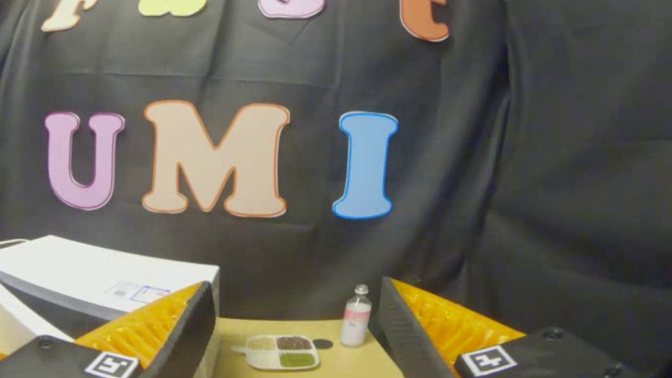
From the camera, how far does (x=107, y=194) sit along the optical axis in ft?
2.23

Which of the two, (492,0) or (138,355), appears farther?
(492,0)

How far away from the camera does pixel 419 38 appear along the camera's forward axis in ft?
2.73

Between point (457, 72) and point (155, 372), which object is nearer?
point (155, 372)

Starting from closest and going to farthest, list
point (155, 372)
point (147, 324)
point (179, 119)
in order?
point (155, 372) → point (147, 324) → point (179, 119)

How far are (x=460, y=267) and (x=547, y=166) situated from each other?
0.43 meters

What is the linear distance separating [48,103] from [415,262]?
122.6 centimetres

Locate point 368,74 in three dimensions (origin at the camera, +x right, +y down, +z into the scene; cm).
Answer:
(9.7, -35.3, 81.7)

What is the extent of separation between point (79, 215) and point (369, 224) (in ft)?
2.64

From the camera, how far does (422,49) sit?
836mm

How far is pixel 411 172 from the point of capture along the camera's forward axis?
2.819 ft

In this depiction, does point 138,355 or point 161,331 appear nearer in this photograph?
point 138,355

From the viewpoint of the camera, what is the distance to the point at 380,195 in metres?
0.84

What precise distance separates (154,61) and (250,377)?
0.93 metres

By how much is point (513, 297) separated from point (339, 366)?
50.5 cm

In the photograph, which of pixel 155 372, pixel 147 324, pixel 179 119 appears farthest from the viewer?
pixel 179 119

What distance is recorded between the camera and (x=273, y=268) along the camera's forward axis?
80.1cm

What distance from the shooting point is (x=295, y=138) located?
0.79m

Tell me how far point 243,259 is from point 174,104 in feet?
1.61

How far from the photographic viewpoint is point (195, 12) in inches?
27.97

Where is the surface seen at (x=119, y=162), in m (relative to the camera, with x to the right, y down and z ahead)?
(-0.558, -0.063, 0.683)

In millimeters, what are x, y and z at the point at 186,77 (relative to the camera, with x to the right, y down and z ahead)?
(-389, -327, 716)

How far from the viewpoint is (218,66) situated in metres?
0.74
